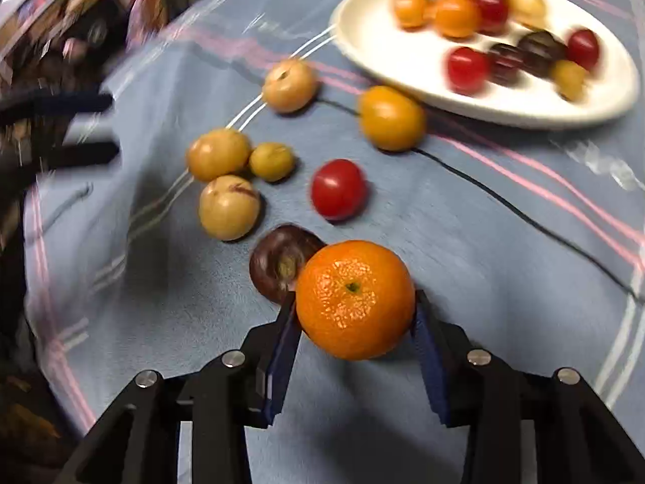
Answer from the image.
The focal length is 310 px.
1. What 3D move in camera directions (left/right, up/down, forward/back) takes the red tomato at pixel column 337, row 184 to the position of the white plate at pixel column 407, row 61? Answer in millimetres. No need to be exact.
right: 49, up: 106 and forward: 59
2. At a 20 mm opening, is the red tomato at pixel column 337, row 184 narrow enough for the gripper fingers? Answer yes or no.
no
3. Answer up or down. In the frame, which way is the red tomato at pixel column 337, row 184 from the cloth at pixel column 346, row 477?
up
